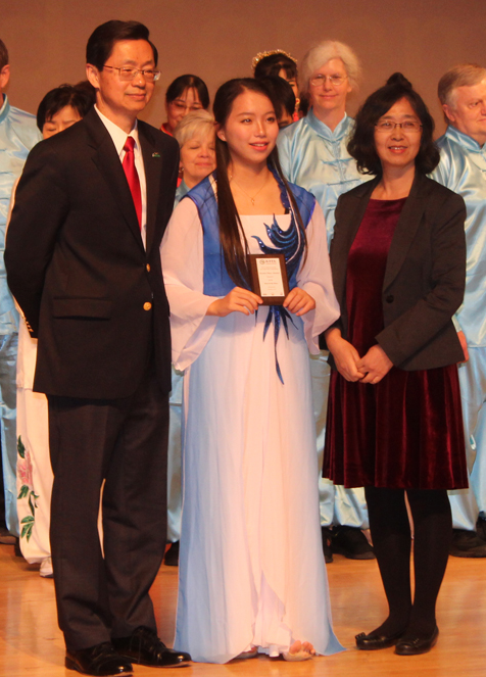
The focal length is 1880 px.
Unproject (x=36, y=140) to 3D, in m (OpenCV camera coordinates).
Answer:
(-0.85, -0.81, 7.71)

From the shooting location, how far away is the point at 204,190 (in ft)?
17.4

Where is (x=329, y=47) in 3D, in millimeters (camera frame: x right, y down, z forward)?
(333, -1122, 7245)

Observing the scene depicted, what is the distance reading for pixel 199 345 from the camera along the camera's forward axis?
5266 millimetres

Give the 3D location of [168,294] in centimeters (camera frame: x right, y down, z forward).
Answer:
(-21, -12, 525)

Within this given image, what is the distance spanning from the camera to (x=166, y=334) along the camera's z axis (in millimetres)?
5168

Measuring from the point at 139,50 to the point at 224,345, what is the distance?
2.84 ft

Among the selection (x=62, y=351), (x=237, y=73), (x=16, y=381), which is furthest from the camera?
(x=237, y=73)

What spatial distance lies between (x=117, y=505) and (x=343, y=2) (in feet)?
22.0

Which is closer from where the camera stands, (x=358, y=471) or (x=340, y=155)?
(x=358, y=471)

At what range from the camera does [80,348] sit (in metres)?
4.90

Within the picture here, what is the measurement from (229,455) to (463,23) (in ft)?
23.2

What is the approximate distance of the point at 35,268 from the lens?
4934 millimetres

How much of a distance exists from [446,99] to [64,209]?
3.00 metres

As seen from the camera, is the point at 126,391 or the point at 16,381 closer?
the point at 126,391

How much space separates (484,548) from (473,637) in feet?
6.05

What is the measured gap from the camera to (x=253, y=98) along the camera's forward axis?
5259 mm

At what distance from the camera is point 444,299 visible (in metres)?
5.20

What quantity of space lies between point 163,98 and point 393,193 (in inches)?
228

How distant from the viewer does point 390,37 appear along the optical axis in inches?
455

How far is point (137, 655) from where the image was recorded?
5145mm

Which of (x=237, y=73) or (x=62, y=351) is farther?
(x=237, y=73)

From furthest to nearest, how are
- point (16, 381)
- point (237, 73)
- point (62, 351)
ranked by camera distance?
point (237, 73) → point (16, 381) → point (62, 351)
